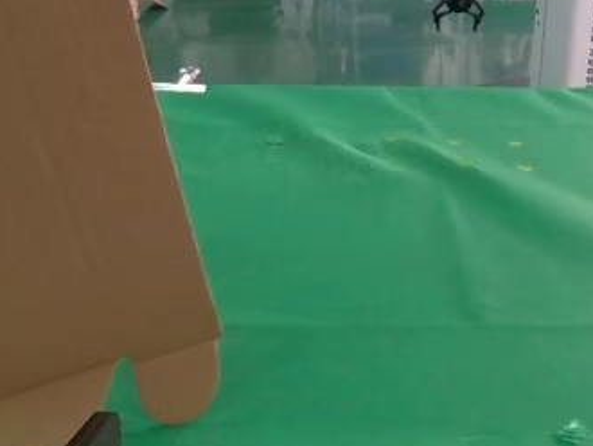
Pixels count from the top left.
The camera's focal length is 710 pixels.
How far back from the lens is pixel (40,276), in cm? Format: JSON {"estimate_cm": 33.7}
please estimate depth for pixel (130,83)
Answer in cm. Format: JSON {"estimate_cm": 30.0}
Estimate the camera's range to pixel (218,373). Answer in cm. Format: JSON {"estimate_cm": 37.9}
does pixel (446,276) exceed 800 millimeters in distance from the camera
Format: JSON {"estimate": false}
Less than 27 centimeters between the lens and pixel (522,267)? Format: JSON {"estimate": false}
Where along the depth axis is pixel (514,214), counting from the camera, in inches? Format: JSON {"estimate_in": 21.7}
